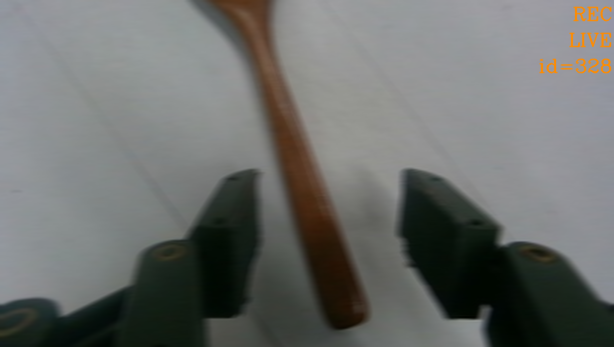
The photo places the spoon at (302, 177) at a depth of 12.0 centimetres.
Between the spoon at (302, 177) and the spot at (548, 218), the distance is 9.9 centimetres.
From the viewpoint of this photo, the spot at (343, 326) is 12.0 centimetres away.
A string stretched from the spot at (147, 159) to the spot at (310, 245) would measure 7.0 centimetres.
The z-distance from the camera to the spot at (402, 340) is 12.7 centimetres.
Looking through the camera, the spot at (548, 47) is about 13.2 centimetres away.
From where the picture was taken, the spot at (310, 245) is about 12.0 centimetres away.
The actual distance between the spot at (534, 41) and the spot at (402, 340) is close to 12.9 centimetres.
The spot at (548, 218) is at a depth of 13.1 centimetres.
